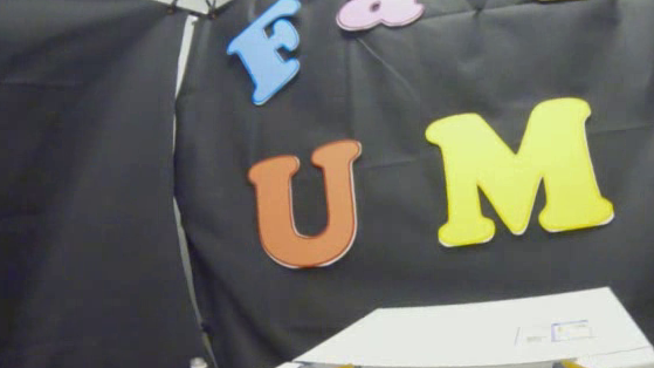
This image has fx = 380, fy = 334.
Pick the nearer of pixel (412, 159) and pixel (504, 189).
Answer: pixel (504, 189)
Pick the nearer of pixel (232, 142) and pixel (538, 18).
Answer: pixel (538, 18)
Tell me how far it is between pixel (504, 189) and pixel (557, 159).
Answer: approximately 5.0 inches
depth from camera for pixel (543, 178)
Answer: approximately 25.1 inches
